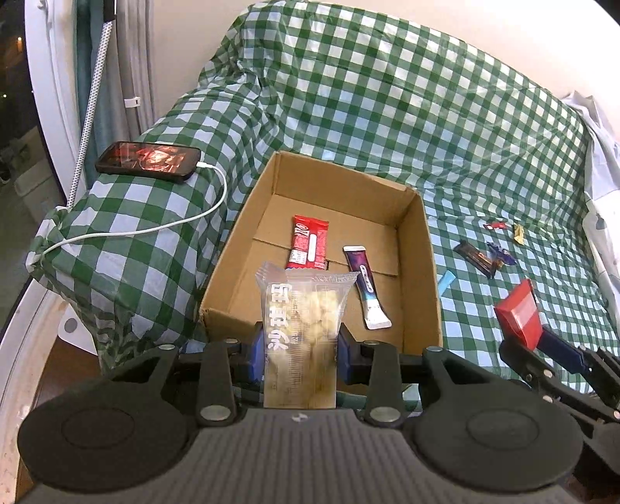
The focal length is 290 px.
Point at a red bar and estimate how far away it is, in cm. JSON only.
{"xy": [308, 243], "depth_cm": 47.8}
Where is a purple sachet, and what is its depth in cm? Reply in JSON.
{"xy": [366, 285], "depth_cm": 44.2}
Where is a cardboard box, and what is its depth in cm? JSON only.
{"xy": [422, 248], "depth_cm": 42.0}
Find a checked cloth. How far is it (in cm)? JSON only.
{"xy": [387, 97], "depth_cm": 63.9}
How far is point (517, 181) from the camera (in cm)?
69.9
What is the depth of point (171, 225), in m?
0.31
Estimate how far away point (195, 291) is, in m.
0.39
